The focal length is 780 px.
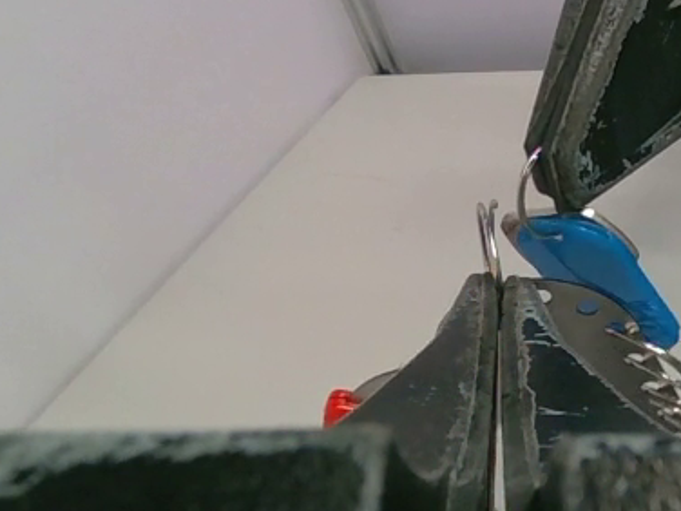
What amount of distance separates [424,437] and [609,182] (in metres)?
0.072

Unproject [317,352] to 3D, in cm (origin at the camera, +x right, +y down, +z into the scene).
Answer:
(-1.6, 8.7, 73.3)

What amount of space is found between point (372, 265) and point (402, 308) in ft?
0.264

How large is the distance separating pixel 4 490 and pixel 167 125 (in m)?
0.910

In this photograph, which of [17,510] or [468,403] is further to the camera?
[468,403]

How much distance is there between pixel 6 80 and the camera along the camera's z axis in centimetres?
78.6

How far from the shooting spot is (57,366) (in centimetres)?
85.6

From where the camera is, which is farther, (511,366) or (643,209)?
(643,209)

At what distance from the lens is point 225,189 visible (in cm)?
98.7

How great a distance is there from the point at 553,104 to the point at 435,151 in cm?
78.5

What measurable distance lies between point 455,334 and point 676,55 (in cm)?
6.5

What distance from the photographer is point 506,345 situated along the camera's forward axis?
107 mm

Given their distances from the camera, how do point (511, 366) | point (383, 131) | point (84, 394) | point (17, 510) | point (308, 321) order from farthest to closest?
point (383, 131)
point (84, 394)
point (308, 321)
point (511, 366)
point (17, 510)

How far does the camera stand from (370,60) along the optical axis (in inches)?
45.46

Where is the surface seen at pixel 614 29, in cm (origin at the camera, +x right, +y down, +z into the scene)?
(4.5, -3.7, 11.9)

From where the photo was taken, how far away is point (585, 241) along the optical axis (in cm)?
14.1

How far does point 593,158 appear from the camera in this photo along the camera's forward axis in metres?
0.126

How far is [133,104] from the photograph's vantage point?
882 millimetres

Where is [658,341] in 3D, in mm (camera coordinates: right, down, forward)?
(68, 19, 160)

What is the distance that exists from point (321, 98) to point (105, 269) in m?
0.377

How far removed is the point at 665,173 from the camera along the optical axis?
0.706 metres

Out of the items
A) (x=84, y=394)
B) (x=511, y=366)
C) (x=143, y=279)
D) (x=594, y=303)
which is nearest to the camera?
(x=511, y=366)

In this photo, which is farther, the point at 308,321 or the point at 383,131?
the point at 383,131
